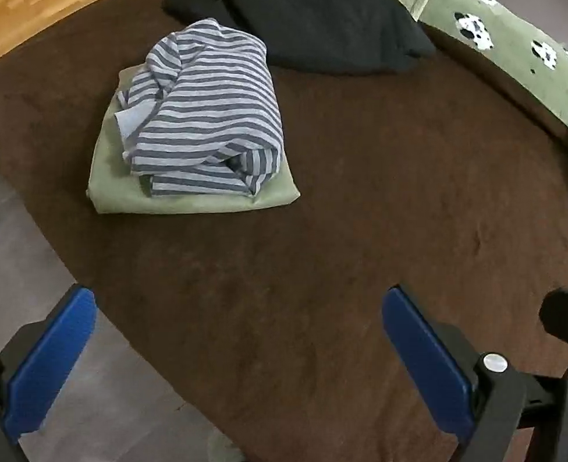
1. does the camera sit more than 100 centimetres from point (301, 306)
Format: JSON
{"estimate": false}
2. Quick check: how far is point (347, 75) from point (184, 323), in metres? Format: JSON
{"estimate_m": 0.558}
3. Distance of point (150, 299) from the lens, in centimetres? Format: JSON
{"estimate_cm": 42.7}
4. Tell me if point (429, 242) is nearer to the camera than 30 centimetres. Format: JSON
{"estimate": false}
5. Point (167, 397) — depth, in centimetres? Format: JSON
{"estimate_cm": 74.9}
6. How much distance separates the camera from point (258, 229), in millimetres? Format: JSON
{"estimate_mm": 498}
